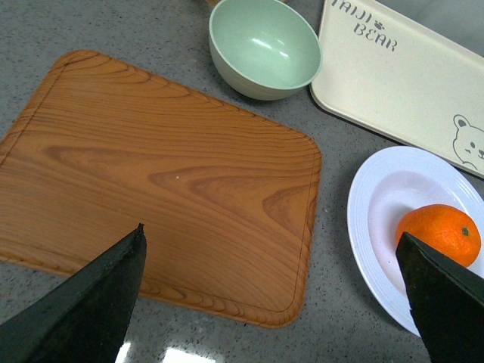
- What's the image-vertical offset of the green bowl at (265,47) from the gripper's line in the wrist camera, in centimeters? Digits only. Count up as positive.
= +2.8
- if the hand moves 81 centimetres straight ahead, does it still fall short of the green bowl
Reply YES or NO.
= NO
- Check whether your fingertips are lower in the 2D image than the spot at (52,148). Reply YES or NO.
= YES
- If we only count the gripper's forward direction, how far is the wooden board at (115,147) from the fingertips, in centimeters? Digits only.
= 18.4
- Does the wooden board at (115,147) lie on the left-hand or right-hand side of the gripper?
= left
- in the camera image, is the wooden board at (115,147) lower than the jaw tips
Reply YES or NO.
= NO
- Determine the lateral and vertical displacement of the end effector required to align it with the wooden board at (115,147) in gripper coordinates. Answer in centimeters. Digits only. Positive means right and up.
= -12.8, -4.3
